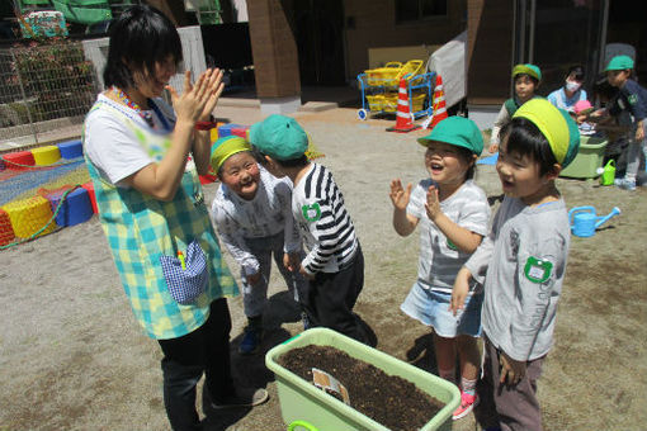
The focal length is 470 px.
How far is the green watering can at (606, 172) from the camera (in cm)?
523.8
